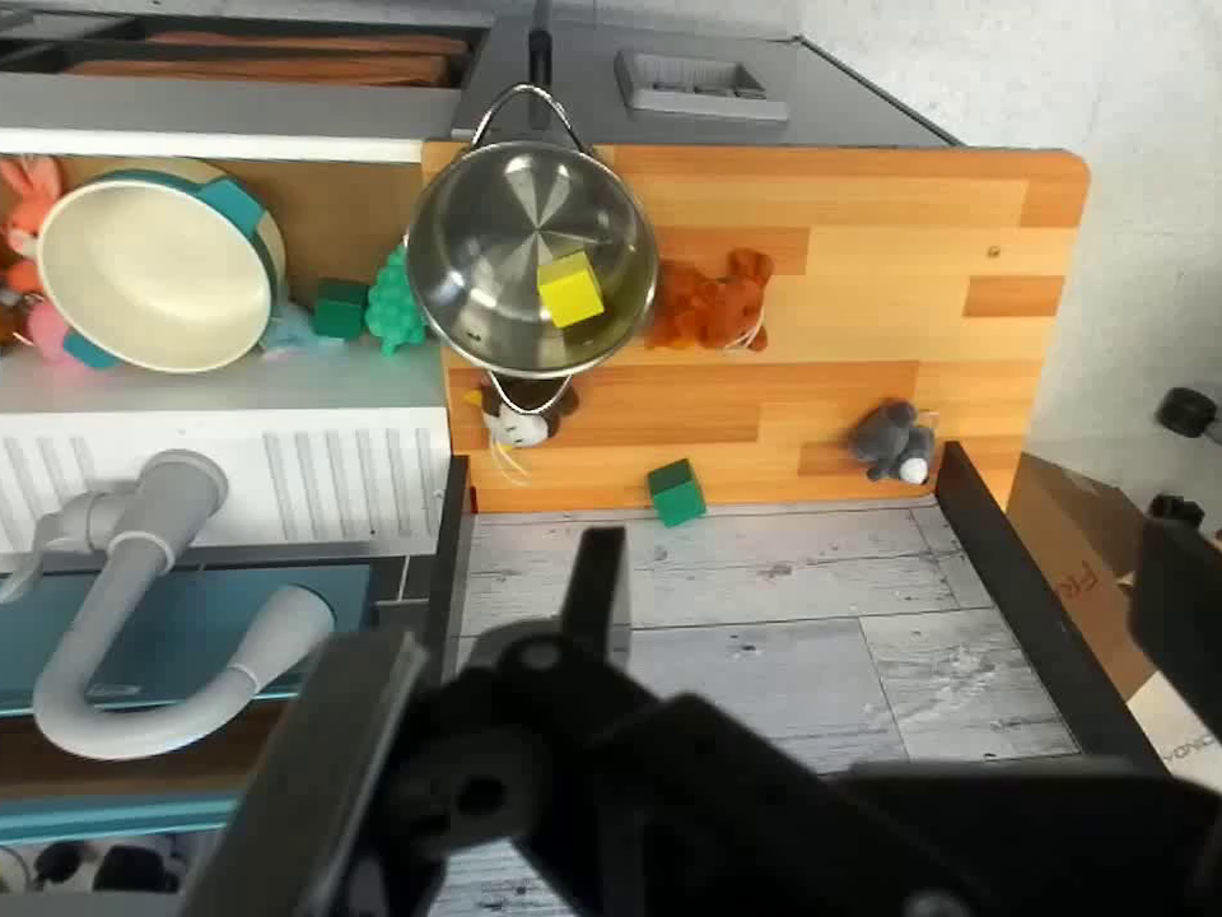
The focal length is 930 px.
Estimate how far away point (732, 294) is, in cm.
55.9
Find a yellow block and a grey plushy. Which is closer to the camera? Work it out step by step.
Yellow block: at (570, 289), depth: about 54.0 cm
Grey plushy: at (894, 443), depth: about 63.1 cm
Depths: 54.0 < 63.1
Closer: yellow block
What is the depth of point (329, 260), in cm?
62.0
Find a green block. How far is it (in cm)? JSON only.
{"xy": [676, 493], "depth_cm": 63.8}
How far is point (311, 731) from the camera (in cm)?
9.8
